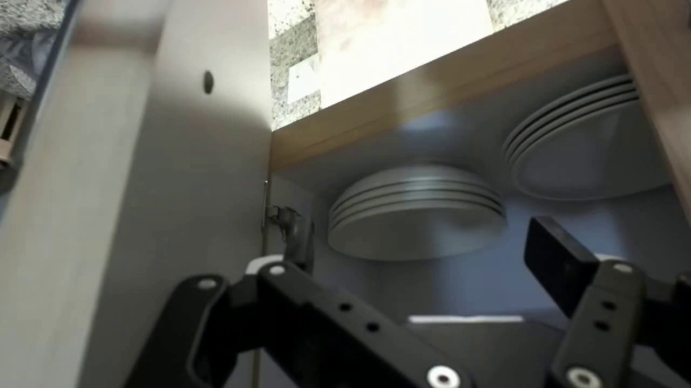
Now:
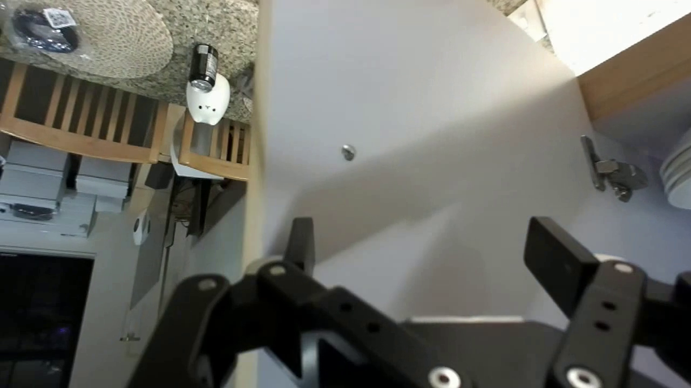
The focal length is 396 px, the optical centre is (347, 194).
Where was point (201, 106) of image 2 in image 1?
out of view
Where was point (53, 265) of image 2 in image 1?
out of view
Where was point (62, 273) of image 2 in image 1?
out of view
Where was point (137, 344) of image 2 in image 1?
out of view
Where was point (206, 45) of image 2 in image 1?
out of view
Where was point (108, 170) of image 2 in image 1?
out of view
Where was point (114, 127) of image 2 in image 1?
out of view
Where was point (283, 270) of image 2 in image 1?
on the gripper
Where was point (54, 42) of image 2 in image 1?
out of view
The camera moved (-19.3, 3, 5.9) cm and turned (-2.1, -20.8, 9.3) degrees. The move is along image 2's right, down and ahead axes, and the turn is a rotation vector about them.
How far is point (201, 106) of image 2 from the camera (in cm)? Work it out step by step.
Same point in image 1: out of view, so can't triangulate
Estimated depth ≈ 109.9 cm
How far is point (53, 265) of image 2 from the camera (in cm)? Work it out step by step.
Same point in image 1: out of view, so can't triangulate
Estimated depth ≈ 374.1 cm
